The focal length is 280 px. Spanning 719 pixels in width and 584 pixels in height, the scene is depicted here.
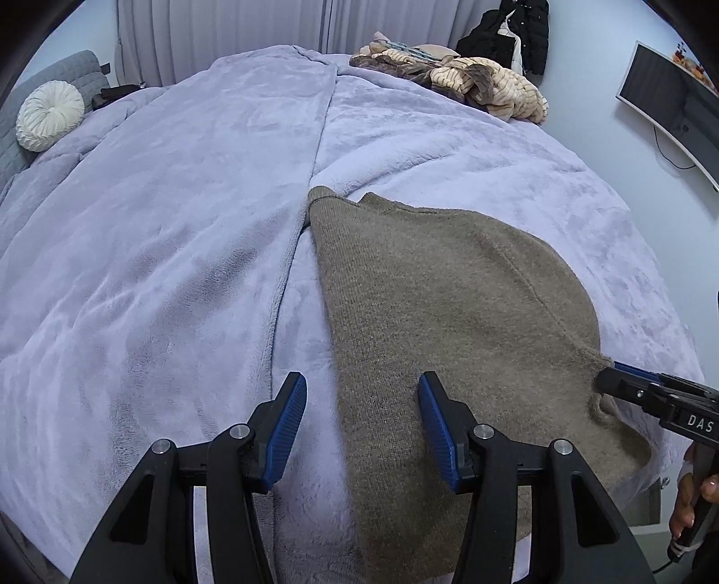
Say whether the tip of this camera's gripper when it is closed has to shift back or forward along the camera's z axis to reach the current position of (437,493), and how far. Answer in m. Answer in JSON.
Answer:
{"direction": "back", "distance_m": 0.031}

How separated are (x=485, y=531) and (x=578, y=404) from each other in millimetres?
159

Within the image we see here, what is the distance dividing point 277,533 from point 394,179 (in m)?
0.36

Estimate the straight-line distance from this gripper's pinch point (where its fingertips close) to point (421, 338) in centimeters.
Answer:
4.0

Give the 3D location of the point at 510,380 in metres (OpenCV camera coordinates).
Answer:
(0.087, 0.043, 0.143)

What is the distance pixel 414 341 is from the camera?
0.14 meters

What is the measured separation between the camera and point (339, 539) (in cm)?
11.2

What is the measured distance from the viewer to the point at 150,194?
9.54 inches

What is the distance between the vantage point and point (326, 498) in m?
0.13

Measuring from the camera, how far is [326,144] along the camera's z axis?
1.155 feet

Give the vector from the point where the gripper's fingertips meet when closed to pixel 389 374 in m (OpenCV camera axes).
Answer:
(0.013, -0.002, 0.000)

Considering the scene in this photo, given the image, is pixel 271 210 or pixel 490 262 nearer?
pixel 490 262

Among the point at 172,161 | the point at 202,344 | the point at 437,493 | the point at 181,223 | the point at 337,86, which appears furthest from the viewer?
the point at 337,86

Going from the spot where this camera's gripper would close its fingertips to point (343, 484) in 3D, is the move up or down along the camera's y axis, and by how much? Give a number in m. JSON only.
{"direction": "down", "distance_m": 0.065}

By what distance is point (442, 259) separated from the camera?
7.56 inches

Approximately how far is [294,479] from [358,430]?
5.6 cm

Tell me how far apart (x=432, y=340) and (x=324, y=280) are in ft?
0.27

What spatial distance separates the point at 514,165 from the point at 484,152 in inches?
2.34

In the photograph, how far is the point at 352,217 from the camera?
209 millimetres

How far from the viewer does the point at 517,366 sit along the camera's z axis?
15.2 cm

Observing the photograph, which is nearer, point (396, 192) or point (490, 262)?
point (490, 262)

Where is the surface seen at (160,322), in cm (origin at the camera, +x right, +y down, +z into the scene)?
(-15.0, 1.1, 16.5)

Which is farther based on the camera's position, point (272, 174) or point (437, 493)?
point (272, 174)

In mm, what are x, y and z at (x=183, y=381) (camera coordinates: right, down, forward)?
(-121, 50, 154)

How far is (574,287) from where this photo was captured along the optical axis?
19.1 centimetres

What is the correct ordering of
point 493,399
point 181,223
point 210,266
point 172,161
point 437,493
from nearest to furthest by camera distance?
point 437,493 < point 493,399 < point 210,266 < point 181,223 < point 172,161
